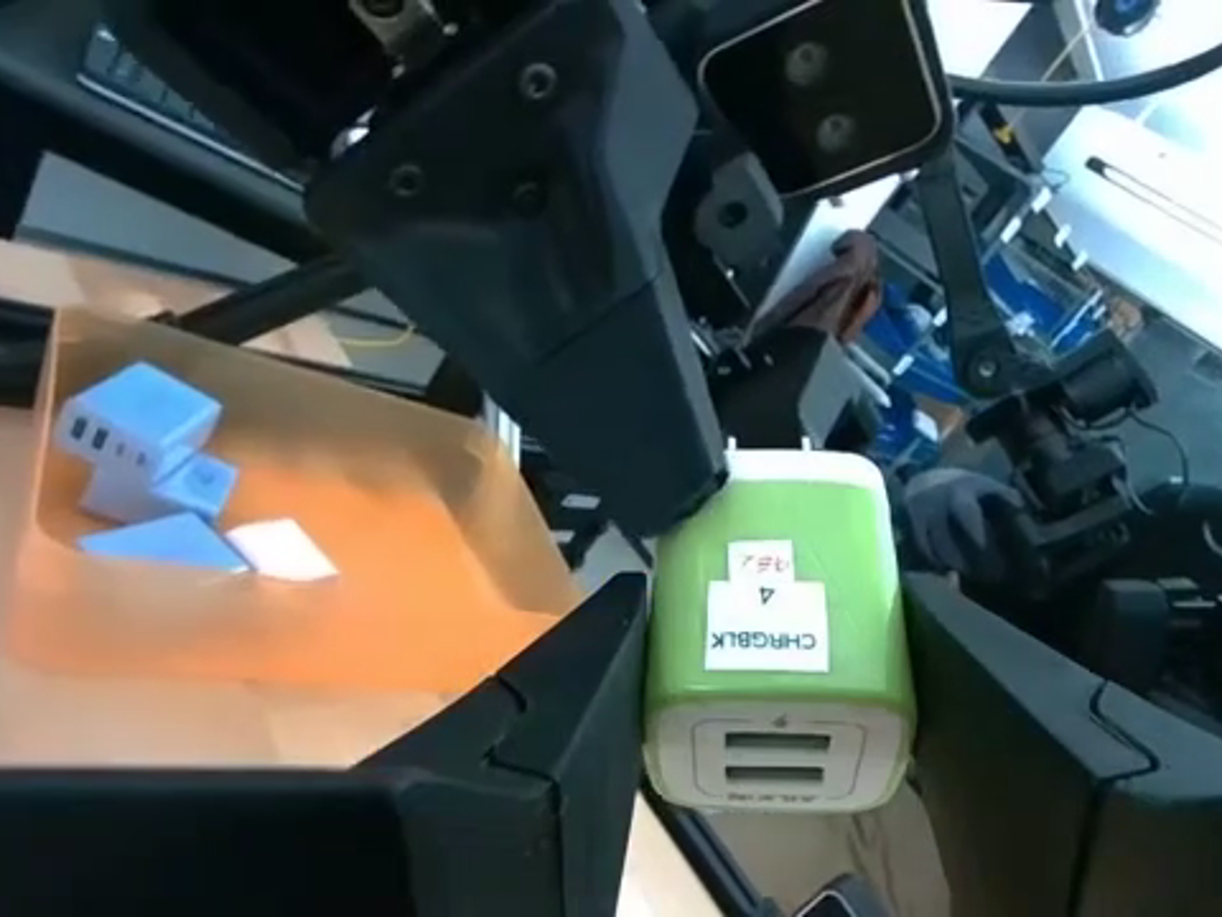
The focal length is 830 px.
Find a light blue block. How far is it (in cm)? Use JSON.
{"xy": [136, 424], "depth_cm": 37.9}
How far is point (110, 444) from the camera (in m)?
0.374
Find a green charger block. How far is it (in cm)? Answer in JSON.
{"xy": [780, 686], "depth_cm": 9.0}
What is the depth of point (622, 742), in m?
0.083
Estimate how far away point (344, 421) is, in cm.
51.8
